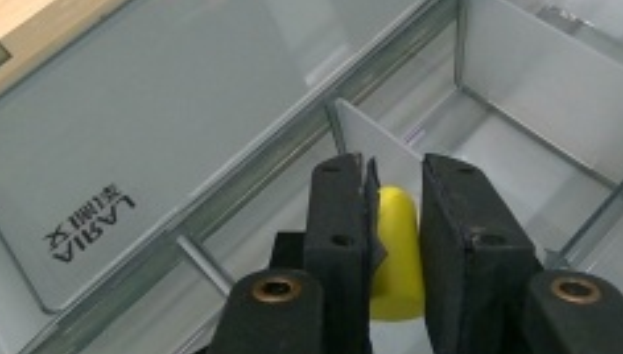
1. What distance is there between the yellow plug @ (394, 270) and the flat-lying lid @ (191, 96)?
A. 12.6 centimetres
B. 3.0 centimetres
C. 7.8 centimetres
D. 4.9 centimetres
A.
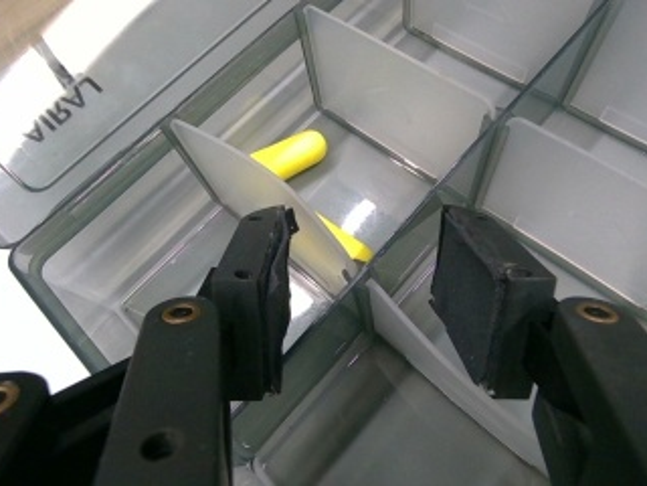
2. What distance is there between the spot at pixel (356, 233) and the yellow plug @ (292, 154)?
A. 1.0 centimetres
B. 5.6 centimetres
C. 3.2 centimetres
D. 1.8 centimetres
C.
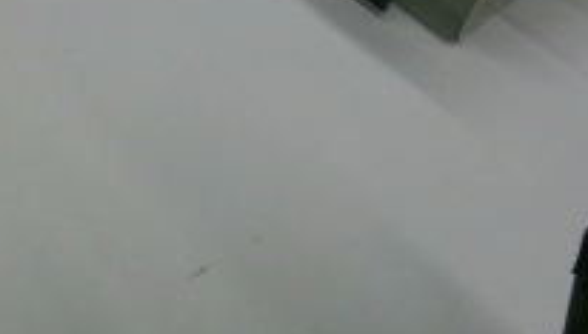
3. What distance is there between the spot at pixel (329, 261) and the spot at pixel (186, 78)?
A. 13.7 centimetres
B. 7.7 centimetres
B.
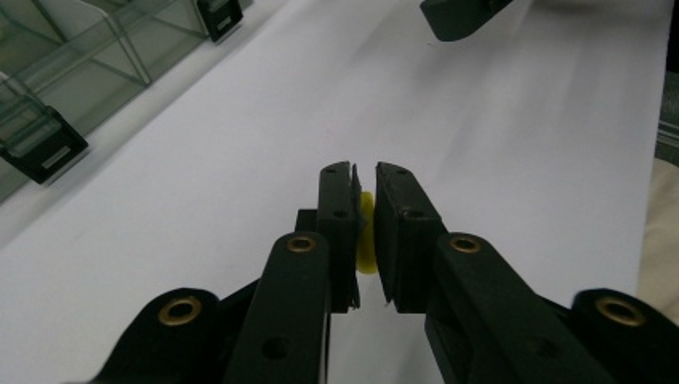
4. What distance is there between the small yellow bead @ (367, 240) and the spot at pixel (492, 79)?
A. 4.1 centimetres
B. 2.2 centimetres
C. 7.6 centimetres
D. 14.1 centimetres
D.
